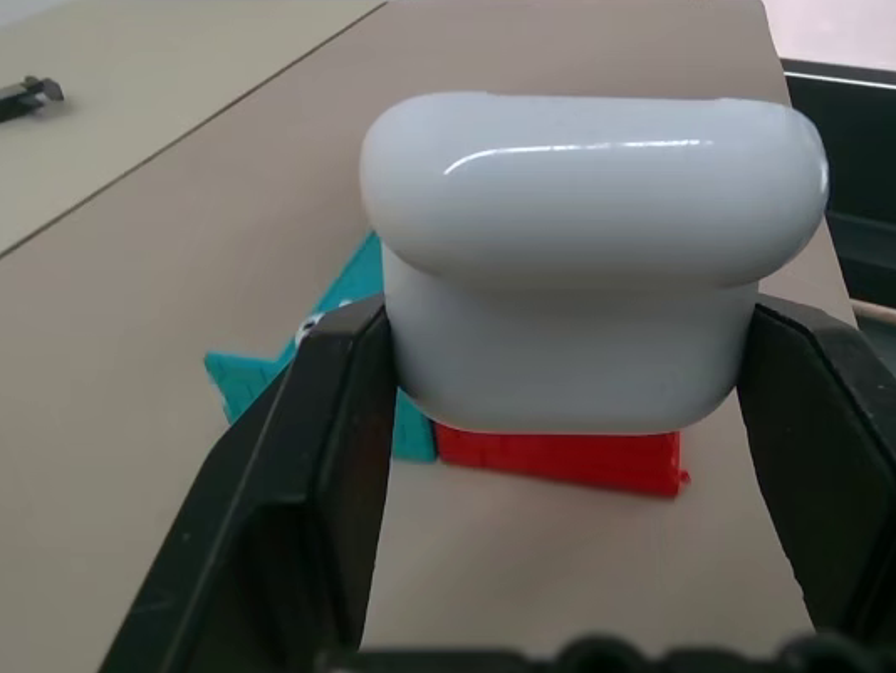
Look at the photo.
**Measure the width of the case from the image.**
4.8 cm

